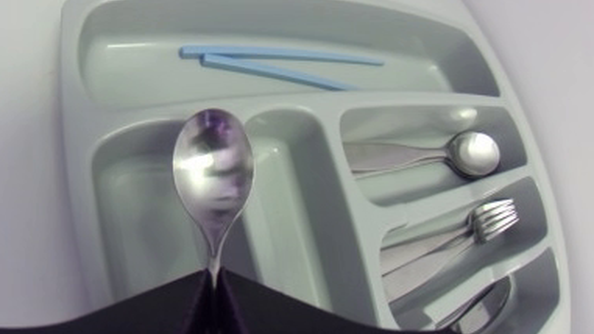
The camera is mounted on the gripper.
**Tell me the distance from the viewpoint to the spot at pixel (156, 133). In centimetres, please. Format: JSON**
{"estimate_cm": 14.6}

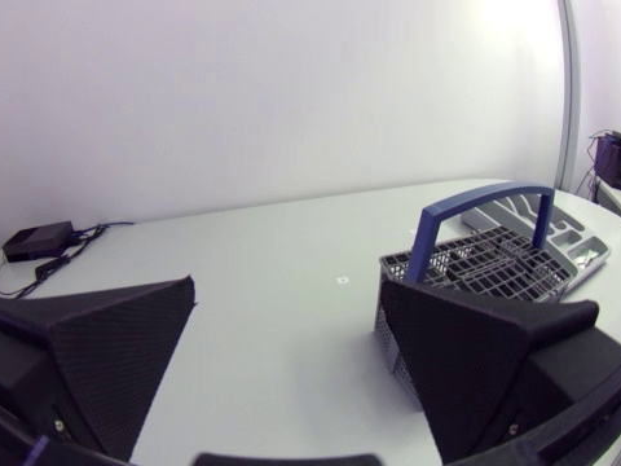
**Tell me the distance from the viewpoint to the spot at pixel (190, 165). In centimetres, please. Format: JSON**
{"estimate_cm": 69.9}

